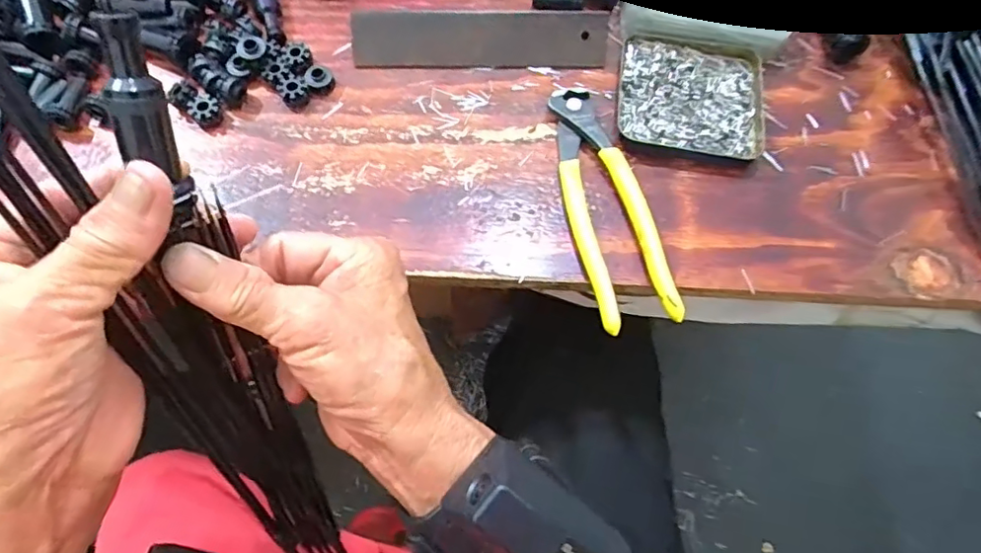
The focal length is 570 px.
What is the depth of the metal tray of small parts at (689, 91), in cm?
38.8
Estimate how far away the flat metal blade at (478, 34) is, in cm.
39.8
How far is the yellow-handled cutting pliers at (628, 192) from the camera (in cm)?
35.2
